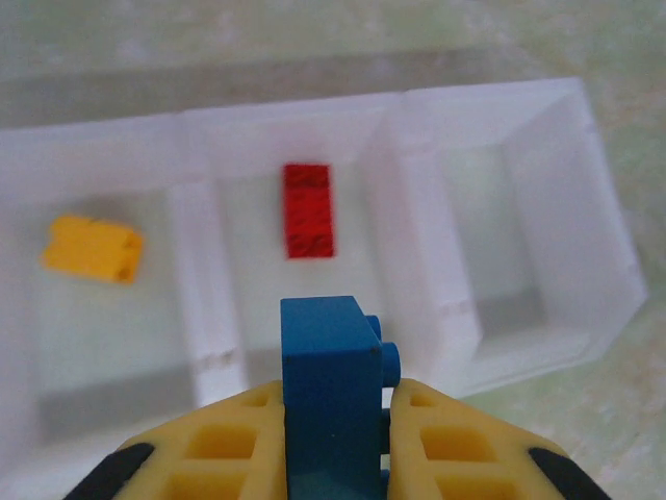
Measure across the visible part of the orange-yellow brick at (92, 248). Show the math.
Actual size ≈ 3.3 cm
Opposite edges: (88, 277), (98, 219)
Size in the image = √((98 - 88)² + (277 - 219)²) = 59 px
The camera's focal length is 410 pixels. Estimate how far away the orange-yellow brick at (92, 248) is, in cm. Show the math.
Depth = focal length × actual size / size in the image = 410 × 3.3 / 59 = 22.9 cm
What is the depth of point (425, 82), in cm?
32.5
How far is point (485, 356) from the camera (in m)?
0.250
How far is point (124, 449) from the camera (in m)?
0.062
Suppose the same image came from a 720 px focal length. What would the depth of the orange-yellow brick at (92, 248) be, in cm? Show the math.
Depth = focal length × actual size / size in the image = 720 × 3.3 / 59 = 40.3 cm
